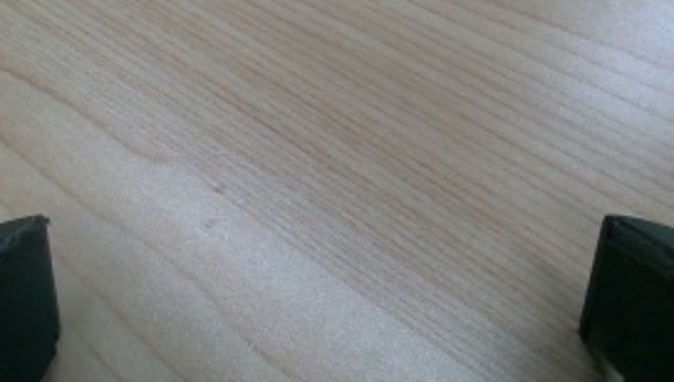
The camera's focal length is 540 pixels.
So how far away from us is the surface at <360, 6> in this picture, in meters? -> 0.131 meters
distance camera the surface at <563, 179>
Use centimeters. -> 11.5 centimeters
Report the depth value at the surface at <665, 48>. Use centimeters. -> 13.4 centimeters
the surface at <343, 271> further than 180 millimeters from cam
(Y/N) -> N
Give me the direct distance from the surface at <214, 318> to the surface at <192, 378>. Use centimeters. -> 1.1 centimeters
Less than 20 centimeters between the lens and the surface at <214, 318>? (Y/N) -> Y
